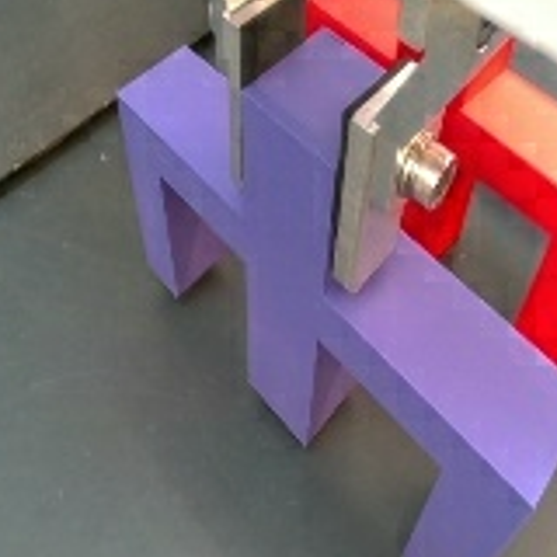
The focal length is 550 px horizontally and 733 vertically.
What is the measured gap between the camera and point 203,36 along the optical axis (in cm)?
34.0

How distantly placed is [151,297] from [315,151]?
0.420 ft

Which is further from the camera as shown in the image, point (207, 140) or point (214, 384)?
point (214, 384)

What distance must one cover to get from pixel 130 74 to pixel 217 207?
0.511 feet

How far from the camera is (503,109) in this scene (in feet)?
0.638

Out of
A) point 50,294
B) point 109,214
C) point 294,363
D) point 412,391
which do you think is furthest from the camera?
point 109,214

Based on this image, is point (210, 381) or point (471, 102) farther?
point (210, 381)

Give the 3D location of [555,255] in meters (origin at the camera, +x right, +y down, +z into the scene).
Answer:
(0.095, -0.006, 0.186)

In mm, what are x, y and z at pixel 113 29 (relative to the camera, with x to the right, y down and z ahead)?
(-90, -101, 299)

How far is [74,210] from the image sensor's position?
265 millimetres

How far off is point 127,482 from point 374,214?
12.0cm

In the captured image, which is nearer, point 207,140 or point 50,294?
point 207,140

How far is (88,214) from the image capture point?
26.3 centimetres

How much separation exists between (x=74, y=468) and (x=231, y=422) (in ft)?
0.193

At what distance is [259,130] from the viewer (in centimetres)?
14.4

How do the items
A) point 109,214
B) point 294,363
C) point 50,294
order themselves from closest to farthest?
1. point 294,363
2. point 50,294
3. point 109,214

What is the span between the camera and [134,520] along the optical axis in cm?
18.8

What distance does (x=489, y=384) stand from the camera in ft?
0.464

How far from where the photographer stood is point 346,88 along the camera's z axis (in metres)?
0.143

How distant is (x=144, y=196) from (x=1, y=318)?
0.248 ft

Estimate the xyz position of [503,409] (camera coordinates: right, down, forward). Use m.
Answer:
(0.057, 0.025, 0.138)

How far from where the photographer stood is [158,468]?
0.198m

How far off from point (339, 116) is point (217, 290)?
0.116 meters
